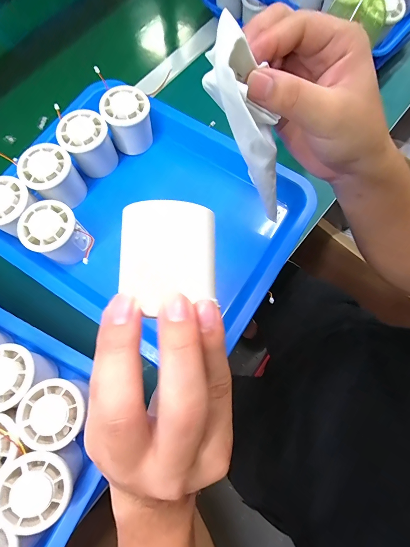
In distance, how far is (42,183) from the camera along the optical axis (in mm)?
313

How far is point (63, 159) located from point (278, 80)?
25.3 cm

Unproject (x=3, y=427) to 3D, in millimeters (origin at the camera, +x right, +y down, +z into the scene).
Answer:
(-172, 132, 246)

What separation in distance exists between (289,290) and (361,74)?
0.524m

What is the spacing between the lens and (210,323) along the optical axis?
0.131 meters

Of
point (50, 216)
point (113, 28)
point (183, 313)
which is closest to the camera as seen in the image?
point (183, 313)

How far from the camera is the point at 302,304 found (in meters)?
0.657

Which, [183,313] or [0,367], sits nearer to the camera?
[183,313]

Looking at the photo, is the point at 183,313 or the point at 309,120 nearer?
the point at 183,313

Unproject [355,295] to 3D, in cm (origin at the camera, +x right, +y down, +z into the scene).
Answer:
(42.1, 6.3, 79.9)

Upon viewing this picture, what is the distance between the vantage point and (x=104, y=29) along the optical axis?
933mm

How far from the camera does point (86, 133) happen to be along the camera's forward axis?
12.98 inches

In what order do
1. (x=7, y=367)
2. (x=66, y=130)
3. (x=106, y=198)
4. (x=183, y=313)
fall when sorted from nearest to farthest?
(x=183, y=313)
(x=7, y=367)
(x=66, y=130)
(x=106, y=198)

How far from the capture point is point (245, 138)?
7.29 inches

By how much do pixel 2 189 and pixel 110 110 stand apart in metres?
0.148

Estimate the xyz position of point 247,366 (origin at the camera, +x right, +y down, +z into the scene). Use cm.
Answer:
(16.2, 34.8, 107.4)

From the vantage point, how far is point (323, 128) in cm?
18.3

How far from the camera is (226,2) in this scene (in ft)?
1.667

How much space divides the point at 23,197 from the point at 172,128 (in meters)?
0.198

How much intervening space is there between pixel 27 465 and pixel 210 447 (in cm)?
19.1

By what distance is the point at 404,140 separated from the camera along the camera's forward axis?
895 mm

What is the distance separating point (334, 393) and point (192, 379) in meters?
0.379
